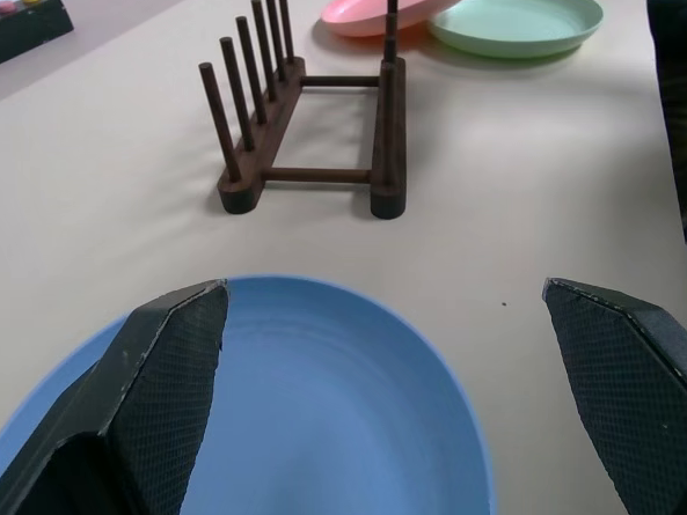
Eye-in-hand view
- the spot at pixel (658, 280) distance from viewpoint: 24.6 centimetres
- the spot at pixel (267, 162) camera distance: 33.9 centimetres
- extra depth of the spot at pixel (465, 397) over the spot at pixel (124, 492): 11.9 centimetres
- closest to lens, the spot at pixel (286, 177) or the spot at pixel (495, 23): the spot at pixel (286, 177)
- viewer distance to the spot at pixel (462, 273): 25.8 centimetres
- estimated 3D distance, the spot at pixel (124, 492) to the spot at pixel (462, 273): 22.2 centimetres
